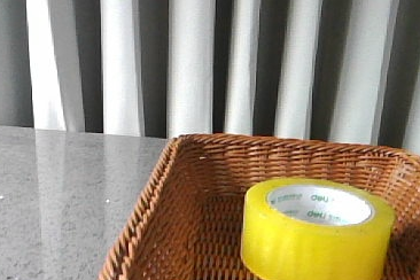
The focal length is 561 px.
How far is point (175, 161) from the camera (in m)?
0.500
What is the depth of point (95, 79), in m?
0.792
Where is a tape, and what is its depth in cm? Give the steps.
Location: (315, 235)
Endpoints: (242, 230), (388, 245)
Apparent span = √((388 − 242)² + (245 − 230)²) = 147 px
True span ≈ 10.7 cm
Depth = focal length × true span / apparent span = 561 × 10.7 / 147 = 40.8 cm
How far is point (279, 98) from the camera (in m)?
0.779
